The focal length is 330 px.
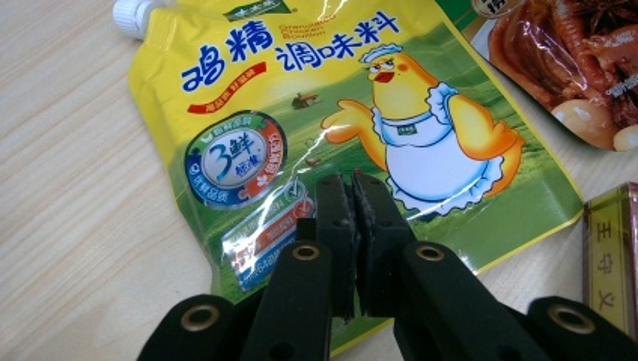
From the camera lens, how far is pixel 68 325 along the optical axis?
12.9cm

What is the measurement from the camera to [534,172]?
0.119 m

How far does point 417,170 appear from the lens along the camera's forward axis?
116 mm

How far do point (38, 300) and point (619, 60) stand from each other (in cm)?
26.3

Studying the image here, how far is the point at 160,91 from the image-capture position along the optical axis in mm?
150

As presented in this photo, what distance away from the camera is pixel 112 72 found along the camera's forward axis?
17.9cm

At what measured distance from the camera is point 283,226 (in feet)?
0.369

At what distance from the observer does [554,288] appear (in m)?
0.117

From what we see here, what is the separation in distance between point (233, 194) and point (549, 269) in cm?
12.0

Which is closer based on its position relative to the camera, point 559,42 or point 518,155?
point 518,155

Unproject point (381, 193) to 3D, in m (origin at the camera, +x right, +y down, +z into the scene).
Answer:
(0.017, 0.003, 0.087)

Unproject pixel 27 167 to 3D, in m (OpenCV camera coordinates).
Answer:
(-0.144, -0.006, 0.160)

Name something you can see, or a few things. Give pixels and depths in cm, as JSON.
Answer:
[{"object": "glossy yellow spouted seasoning pouch", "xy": [339, 136], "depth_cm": 12.2}]

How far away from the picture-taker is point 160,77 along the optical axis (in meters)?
0.153

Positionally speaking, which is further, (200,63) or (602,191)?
(200,63)

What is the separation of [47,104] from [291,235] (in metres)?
0.162

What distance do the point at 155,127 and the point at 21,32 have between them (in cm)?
13.5

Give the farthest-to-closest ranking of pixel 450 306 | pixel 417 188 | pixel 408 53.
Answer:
pixel 408 53
pixel 417 188
pixel 450 306
